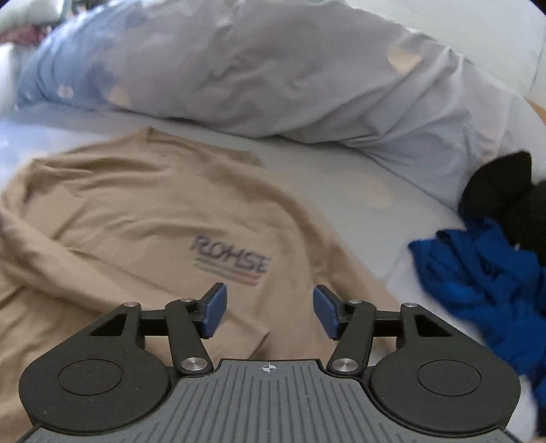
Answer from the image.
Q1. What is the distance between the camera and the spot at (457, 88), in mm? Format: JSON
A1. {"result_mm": 345}

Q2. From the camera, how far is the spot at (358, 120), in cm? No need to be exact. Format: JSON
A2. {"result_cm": 42}

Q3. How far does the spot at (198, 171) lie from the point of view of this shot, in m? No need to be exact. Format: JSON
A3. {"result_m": 0.33}

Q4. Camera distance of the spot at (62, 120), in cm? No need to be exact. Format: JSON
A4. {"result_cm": 42}

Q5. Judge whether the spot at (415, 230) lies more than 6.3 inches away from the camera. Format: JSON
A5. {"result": true}

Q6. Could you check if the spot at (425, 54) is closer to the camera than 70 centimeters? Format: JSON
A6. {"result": true}

